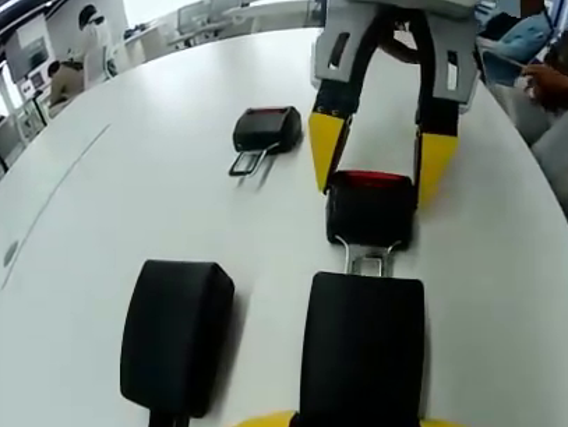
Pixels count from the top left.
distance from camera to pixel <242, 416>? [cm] 11.8 cm, roughly.
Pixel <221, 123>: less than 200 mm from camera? no
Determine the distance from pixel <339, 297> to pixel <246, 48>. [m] Straight line: 0.587 m.
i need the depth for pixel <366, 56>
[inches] Looks like 6.7 in.
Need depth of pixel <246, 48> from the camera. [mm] Close to 547 mm.
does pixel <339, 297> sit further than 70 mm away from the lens yes
